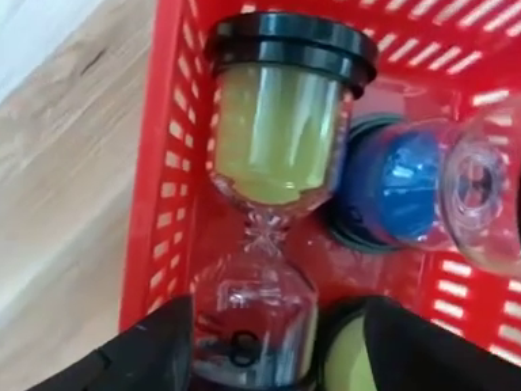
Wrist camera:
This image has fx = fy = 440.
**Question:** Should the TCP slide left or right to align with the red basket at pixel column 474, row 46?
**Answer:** right

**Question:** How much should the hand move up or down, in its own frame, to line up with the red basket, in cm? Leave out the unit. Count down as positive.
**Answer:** -6.4

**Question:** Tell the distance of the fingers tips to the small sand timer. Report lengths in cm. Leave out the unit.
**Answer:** 5.9

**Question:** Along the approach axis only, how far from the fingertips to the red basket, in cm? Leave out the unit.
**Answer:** 5.1

